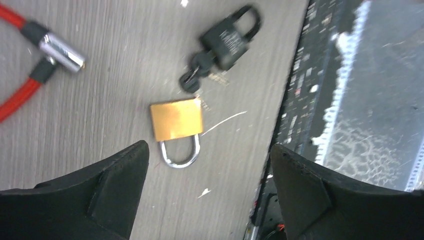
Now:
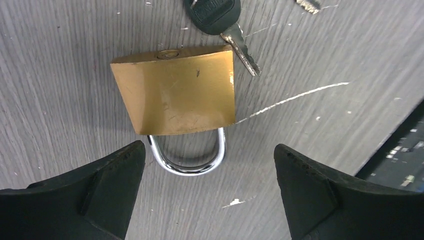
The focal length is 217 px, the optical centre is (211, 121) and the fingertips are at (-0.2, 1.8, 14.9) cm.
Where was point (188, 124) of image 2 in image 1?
[182, 132]
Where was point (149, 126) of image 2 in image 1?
[163, 134]
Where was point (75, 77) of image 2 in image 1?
[127, 115]
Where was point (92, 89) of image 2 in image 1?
[134, 120]
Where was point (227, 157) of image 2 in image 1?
[199, 156]
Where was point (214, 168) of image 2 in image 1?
[193, 163]
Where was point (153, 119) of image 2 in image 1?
[166, 131]
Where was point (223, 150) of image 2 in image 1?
[197, 149]
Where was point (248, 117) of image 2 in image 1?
[207, 131]
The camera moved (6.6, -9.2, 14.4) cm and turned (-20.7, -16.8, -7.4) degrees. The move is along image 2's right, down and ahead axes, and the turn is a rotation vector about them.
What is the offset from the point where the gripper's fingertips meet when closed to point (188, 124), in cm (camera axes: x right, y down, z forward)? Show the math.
Same point in image 1: (182, 132)
Lens distortion: small
With the camera's turn undone = (182, 132) rotated by (20.7, 16.8, 7.4) degrees = (251, 51)
Shift in y = 51 - 124 = -73 px
Pixels from centre = 51 - 121 = -70 px
Depth = (focal length * move down - pixels from centre * move ahead) / shift = (217 * (-9.2) - (-70) * 14.4) / (-73) = (-1996.4 - (-1008)) / (-73) = -988.4 / (-73) = 13.5 cm
Right of the camera = (x - centre x) * depth / focal length = (188 - 211) * 13.5 / 217 = -1.4 cm
Down from the camera = (y - centre y) * depth / focal length = (124 - 121) * 13.5 / 217 = 0.2 cm
Offset = (right, down, depth) - fingertips = (-1.4, 0.2, 13.5) - (-0.2, 1.8, 14.9) = (-1.2, -1.6, -1.4) cm
Between the fingers? no
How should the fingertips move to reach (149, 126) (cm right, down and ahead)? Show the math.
Same point in image 1: (163, 134)
Lens distortion: small
With the camera's turn undone = (163, 134) rotated by (20.7, 16.8, 7.4) degrees = (231, 51)
Shift in x = 231 - 149 = 82 px
Pixels from centre = 231 - 211 = 20 px
Depth = (focal length * move right - pixels from centre * move ahead) / shift = (217 * 6.6 - 20 * 14.4) / 82 = (1432.2 - 288) / 82 = 1144.2 / 82 = 14.0 cm
Right of the camera = (x - centre x) * depth / focal length = (149 - 211) * 14.0 / 217 = -4.0 cm
Down from the camera = (y - centre y) * depth / focal length = (126 - 121) * 14.0 / 217 = 0.3 cm
Offset = (right, down, depth) - fingertips = (-4.0, 0.3, 14.0) - (-0.2, 1.8, 14.9) = (-3.8, -1.5, -0.9) cm
Between the fingers? maybe
